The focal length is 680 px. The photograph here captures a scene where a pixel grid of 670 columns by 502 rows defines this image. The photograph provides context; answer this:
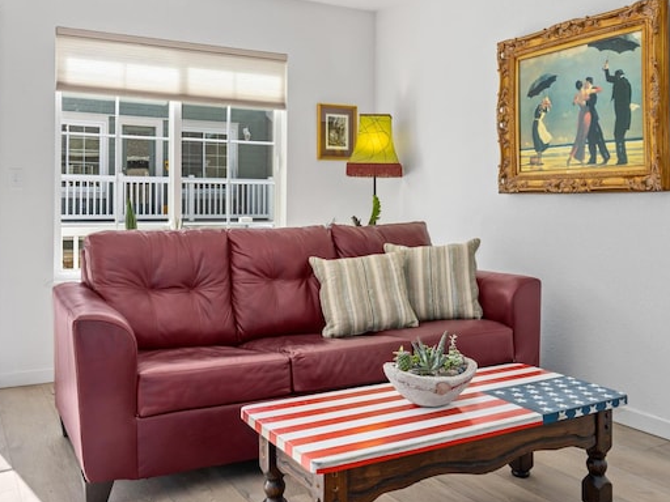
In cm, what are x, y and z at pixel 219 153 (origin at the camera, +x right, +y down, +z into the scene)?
(-79, -67, 468)

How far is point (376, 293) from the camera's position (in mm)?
3172

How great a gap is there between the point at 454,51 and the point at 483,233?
3.93ft

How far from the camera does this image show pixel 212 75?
14.8 feet

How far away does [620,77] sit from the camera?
3205 millimetres

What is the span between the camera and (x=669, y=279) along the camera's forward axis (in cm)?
307

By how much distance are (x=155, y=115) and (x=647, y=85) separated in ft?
9.60

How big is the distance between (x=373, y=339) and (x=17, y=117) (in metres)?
2.50

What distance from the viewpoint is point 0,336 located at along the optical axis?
155 inches

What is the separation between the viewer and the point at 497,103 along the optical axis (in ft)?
13.0

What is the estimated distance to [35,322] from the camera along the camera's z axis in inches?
158

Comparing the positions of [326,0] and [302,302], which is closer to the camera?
[302,302]

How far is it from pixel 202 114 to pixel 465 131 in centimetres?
175

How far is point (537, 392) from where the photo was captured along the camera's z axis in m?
2.30

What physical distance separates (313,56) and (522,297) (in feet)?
8.16

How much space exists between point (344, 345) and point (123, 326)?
36.6 inches

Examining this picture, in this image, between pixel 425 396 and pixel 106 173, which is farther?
pixel 106 173

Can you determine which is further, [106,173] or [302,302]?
[106,173]

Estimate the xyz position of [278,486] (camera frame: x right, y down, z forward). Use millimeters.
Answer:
(-175, 727, 2097)

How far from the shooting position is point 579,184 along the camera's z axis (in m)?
3.43

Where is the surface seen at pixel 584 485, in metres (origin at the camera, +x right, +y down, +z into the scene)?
(0.84, 0.79, 2.30)

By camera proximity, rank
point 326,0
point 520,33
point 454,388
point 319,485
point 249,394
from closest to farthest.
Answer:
point 319,485 < point 454,388 < point 249,394 < point 520,33 < point 326,0

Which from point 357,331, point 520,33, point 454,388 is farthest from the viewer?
point 520,33
